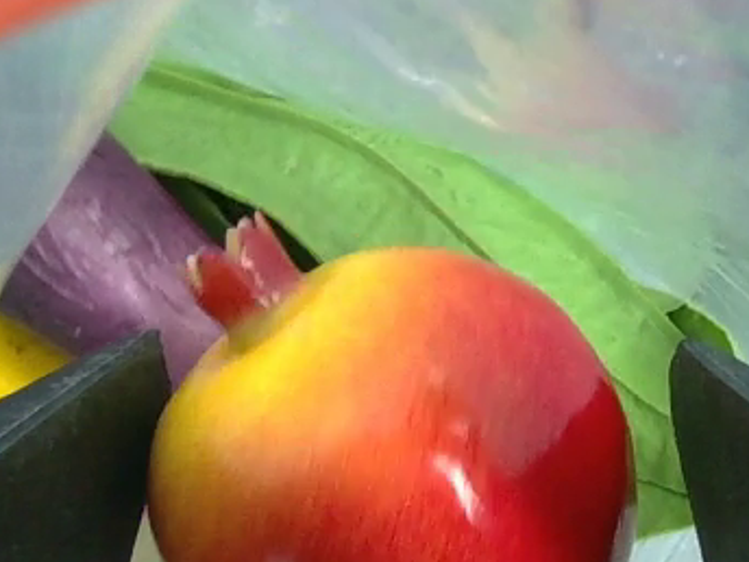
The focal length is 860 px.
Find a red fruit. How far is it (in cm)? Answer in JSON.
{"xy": [393, 473], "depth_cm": 11.0}
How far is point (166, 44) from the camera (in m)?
0.26
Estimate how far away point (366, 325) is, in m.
0.12
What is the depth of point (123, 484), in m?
0.13
